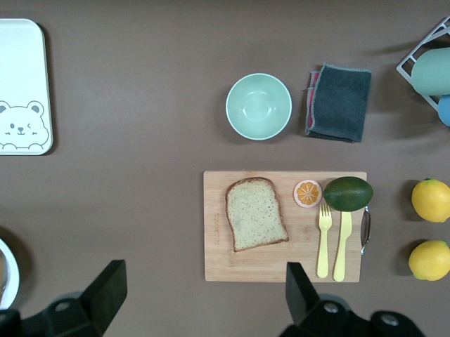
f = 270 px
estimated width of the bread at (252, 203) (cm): 11.0
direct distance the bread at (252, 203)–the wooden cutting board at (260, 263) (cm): 13.2
